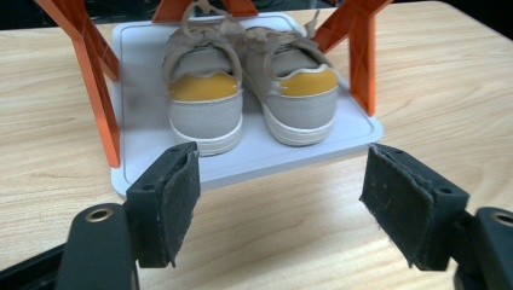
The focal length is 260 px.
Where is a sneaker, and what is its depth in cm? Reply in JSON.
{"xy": [202, 70], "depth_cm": 19.3}
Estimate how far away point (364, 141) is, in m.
0.24
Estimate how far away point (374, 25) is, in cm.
23.6
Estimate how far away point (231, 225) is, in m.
0.19
